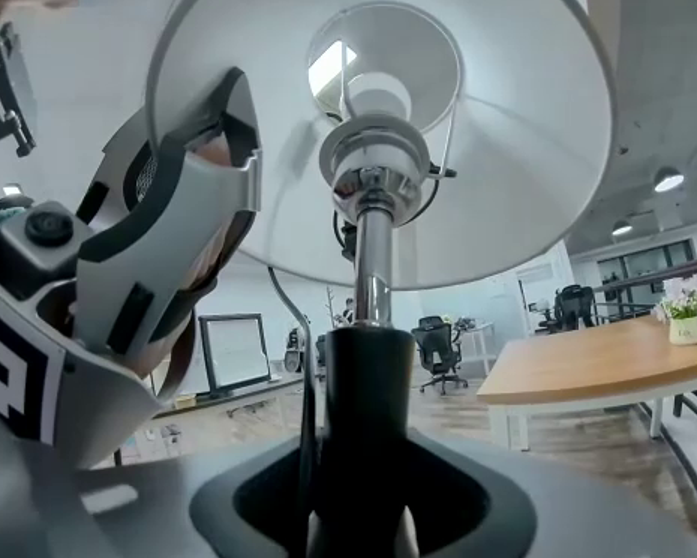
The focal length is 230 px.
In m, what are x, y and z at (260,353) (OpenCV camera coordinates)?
(-0.569, 0.458, 1.342)

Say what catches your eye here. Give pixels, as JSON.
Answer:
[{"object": "shade", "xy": [520, 114]}]

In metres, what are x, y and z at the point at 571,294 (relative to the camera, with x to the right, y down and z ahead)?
(2.870, 0.088, 2.169)

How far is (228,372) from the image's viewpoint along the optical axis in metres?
1.158

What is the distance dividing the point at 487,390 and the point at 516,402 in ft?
0.296

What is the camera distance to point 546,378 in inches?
18.39

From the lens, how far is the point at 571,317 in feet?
7.097

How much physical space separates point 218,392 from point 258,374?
0.896ft

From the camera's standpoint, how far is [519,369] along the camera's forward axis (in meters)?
0.629

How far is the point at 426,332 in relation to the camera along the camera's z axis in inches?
103.86

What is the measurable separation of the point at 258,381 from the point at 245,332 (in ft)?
1.053

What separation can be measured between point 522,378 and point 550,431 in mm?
1288

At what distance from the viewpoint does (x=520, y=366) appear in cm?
65.2

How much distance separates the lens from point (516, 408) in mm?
445

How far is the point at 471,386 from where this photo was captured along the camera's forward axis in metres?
2.577
